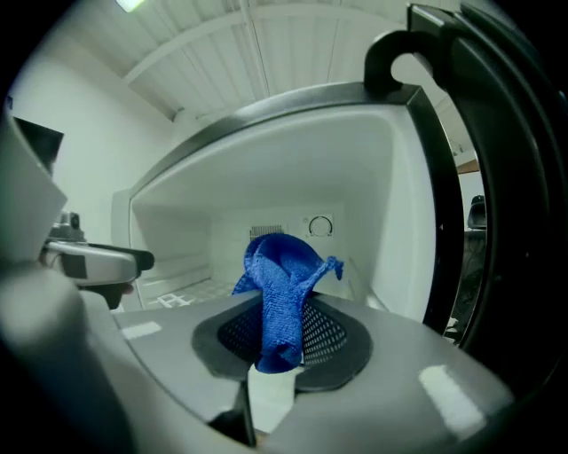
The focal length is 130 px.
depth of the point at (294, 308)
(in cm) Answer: 8.0cm
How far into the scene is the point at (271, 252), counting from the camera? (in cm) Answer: 10.8cm
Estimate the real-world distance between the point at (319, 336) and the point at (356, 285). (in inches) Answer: 4.5in
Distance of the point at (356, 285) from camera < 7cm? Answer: no
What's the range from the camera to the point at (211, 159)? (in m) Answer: 0.089m
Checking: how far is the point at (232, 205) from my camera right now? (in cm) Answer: 26.4cm
